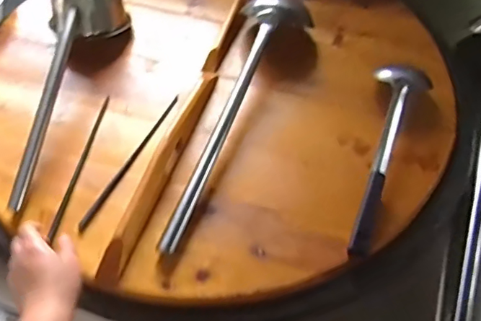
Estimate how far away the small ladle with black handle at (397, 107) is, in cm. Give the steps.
Endpoints: (396, 64), (368, 253)
Actual size ≈ 26.4 cm
Apparent size = √((396 - 368)² + (253 - 64)²) = 191 px
Focal length ≈ 490 px
Depth = focal length · actual size / apparent size = 490 · 26.4 / 191 = 67.7 cm
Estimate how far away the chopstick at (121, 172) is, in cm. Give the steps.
Endpoints: (177, 95), (78, 232)
Actual size ≈ 24.8 cm
Apparent size = √((177 - 78)² + (232 - 95)²) = 169 px
Depth = focal length · actual size / apparent size = 490 · 24.8 / 169 = 71.9 cm
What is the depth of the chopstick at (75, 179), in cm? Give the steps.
Endpoints: (106, 97), (48, 243)
Actual size ≈ 23.1 cm
Apparent size = √((106 - 48)² + (243 - 97)²) = 157 px
Depth = focal length · actual size / apparent size = 490 · 23.1 / 157 = 72.1 cm
